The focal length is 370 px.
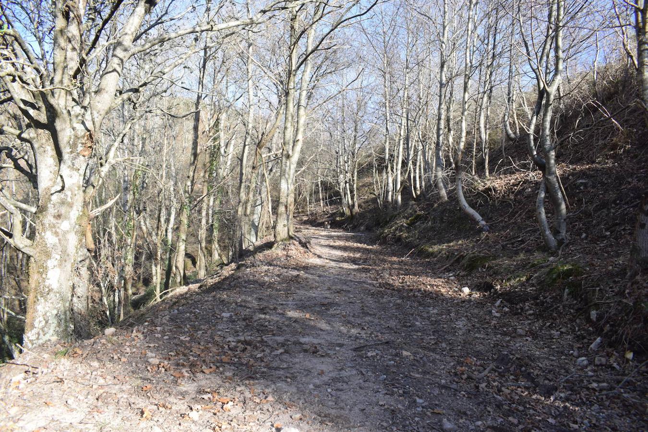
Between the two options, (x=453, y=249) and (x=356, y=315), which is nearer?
(x=356, y=315)

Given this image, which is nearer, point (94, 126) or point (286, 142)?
point (94, 126)

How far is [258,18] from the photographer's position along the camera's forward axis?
5.55 metres

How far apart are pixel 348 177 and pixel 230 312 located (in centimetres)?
1921

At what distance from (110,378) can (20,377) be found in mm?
764

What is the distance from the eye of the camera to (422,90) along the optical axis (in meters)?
19.8

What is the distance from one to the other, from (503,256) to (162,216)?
40.3 ft

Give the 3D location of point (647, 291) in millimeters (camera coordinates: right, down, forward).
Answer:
(3609, 844, 4102)

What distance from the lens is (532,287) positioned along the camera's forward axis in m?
5.85

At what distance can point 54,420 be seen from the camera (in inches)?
107

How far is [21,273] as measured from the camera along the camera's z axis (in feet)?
55.1

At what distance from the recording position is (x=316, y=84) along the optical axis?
569 inches

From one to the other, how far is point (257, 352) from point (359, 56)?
14.3 meters

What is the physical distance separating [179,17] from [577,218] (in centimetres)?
815

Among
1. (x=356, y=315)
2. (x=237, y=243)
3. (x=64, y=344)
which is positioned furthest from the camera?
(x=237, y=243)

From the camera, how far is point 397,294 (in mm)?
6930

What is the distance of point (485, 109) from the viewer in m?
16.6

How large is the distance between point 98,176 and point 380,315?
4528 millimetres

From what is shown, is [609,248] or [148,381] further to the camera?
[609,248]

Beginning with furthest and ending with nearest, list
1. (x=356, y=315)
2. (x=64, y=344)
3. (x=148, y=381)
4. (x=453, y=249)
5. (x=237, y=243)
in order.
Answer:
(x=237, y=243)
(x=453, y=249)
(x=356, y=315)
(x=64, y=344)
(x=148, y=381)

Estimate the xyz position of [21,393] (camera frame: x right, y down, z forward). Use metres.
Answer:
(-2.50, 1.47, 3.04)

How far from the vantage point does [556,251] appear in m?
6.56

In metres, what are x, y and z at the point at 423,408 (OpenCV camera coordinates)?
(0.87, 1.68, 3.20)
